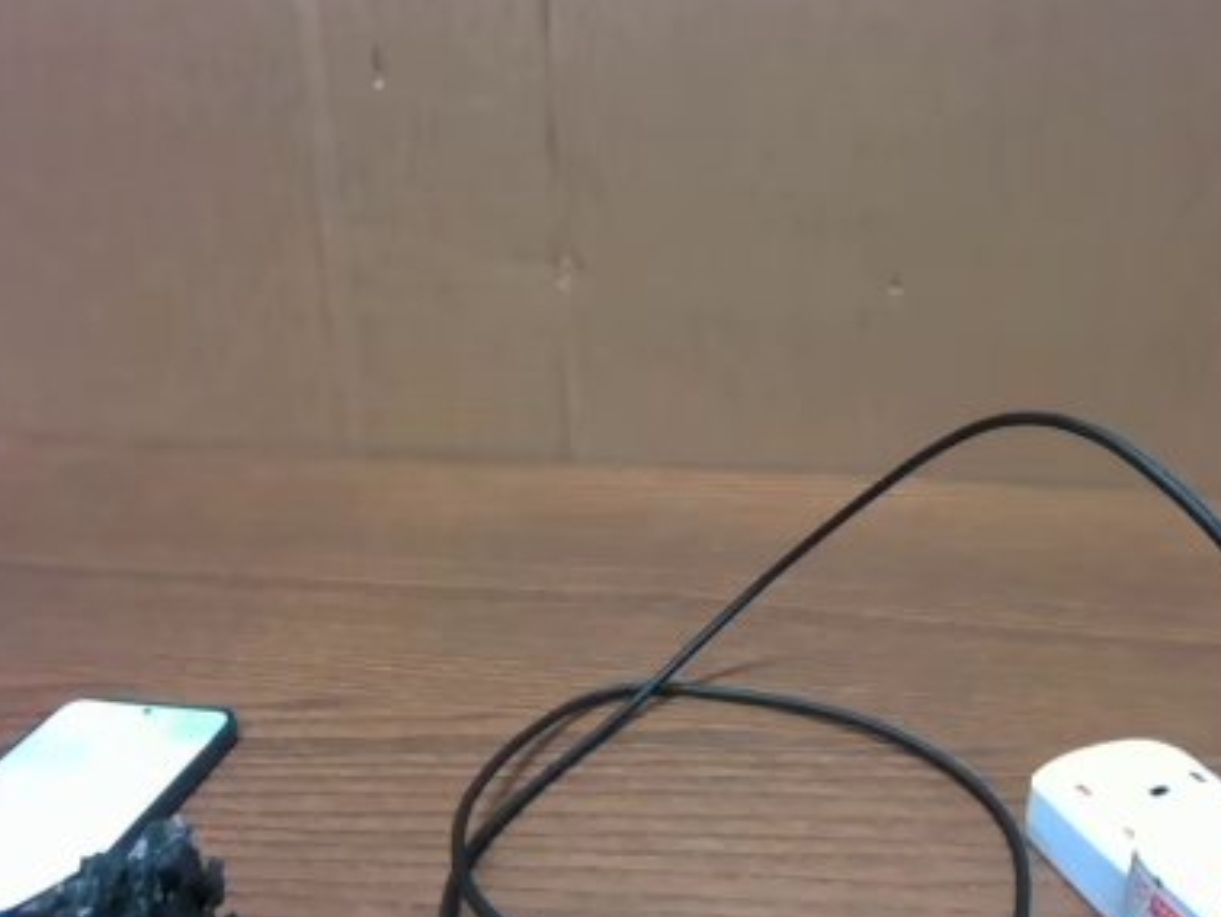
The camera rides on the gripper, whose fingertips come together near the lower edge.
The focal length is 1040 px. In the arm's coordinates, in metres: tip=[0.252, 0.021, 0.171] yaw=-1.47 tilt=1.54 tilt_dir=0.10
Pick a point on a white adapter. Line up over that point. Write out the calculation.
White adapter: pixel (1174, 854)
Going straight down, the gripper lands: below the picture
Offset right in the picture ~ 0.118 m
Offset up in the picture ~ 0.143 m
Picture right, in the arm's axes = (cos(yaw), sin(yaw)) = (cos(-1.47), sin(-1.47)) = (0.101, -0.995)
Picture up, in the arm's axes = (-sin(yaw), cos(yaw)) = (0.995, 0.101)
Move = offset right * picture right + offset up * picture up = 0.118 * (0.101, -0.995) + 0.143 * (0.995, 0.101) = (0.154, -0.103) m
Target = tip + move = (0.252, 0.021) + (0.154, -0.103) = (0.406, -0.082) m
Length of the move = sqrt(0.154**2 + (-0.103)**2) = 0.185 m
Lined up before moving (within 0.02 m)? 0.185 >= 0.02, so no
